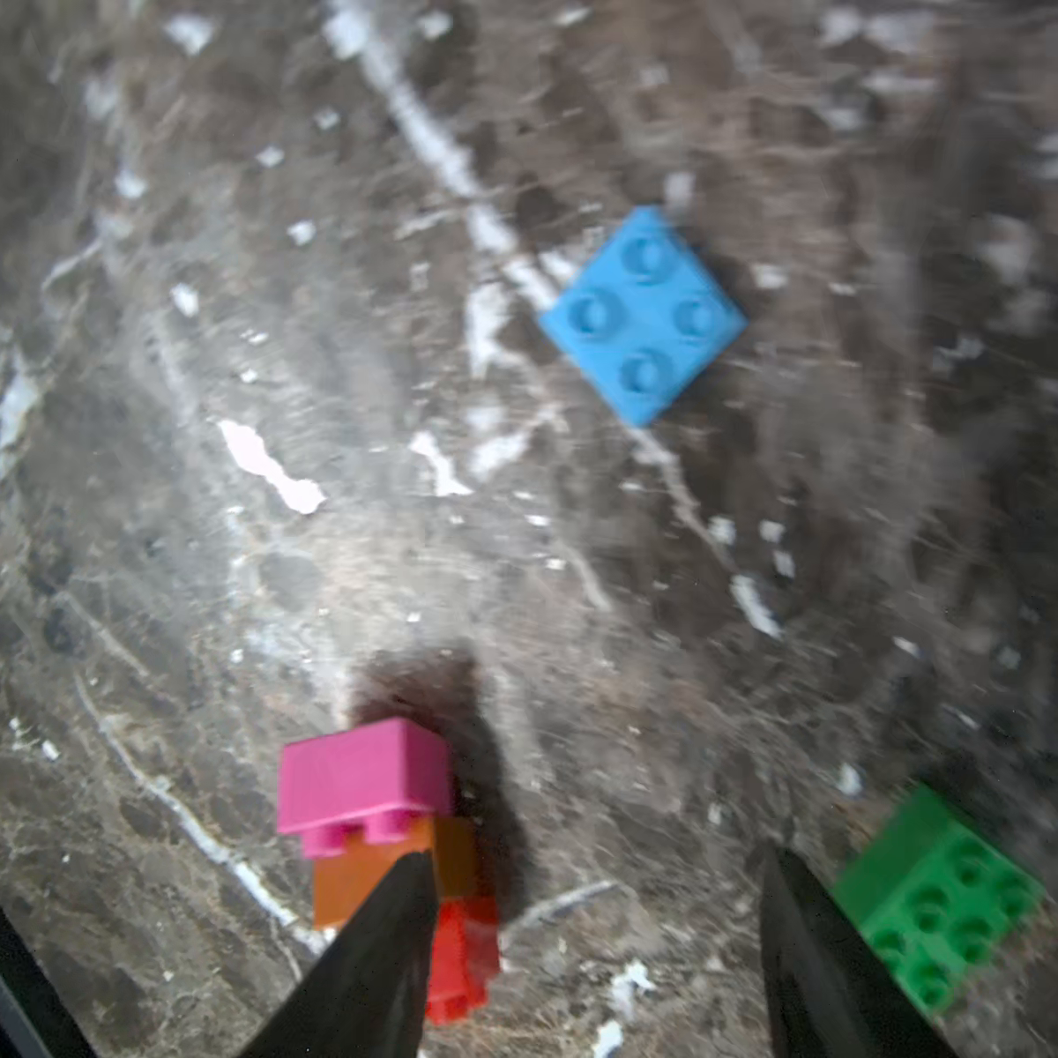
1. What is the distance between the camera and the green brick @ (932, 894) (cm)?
16.0
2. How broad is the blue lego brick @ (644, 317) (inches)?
1.3
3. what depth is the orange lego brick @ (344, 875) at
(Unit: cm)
14.4
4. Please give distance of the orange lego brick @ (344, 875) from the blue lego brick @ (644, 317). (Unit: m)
0.142
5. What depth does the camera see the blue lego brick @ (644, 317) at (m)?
0.132
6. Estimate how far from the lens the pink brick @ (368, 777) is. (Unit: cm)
14.0
